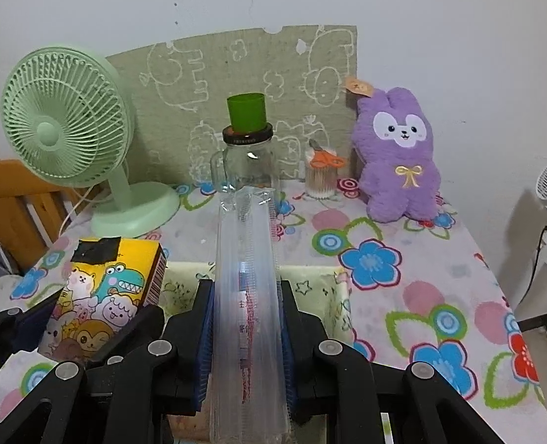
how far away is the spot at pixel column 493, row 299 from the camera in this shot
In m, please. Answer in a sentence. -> The spot at pixel column 493, row 299 appears at a camera distance of 0.297 meters.
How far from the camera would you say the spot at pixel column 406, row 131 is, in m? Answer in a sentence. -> In this image, the depth of the spot at pixel column 406, row 131 is roughly 0.419 meters.
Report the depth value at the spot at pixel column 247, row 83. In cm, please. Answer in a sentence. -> The distance from the camera to the spot at pixel column 247, row 83 is 48.4 centimeters.
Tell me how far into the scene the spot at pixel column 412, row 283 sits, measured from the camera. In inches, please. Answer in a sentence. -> Looking through the camera, the spot at pixel column 412, row 283 is about 13.4 inches away.
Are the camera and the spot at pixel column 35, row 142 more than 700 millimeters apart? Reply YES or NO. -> NO
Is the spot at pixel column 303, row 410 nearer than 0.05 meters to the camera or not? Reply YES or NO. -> NO
